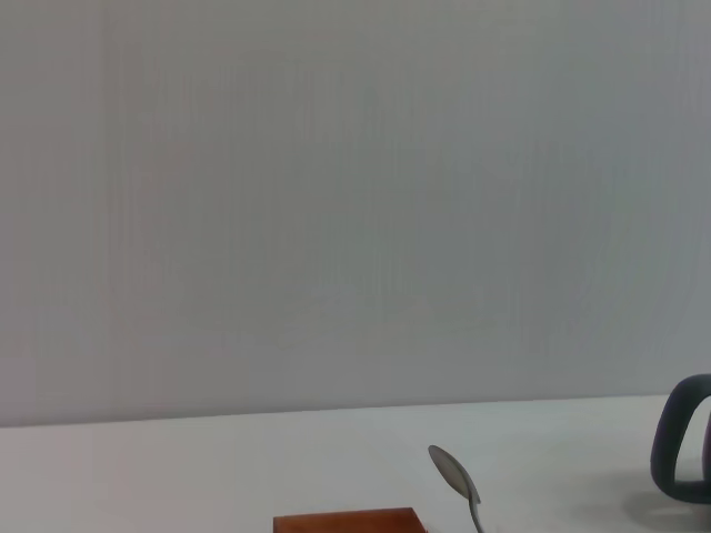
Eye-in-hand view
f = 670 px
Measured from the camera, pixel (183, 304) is 430 mm away.
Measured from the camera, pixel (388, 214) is 444 mm away.
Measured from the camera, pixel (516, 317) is 478 mm away.
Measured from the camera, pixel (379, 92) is 427 mm away.
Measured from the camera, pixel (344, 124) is 427 mm away.
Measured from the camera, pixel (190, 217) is 420 mm away.
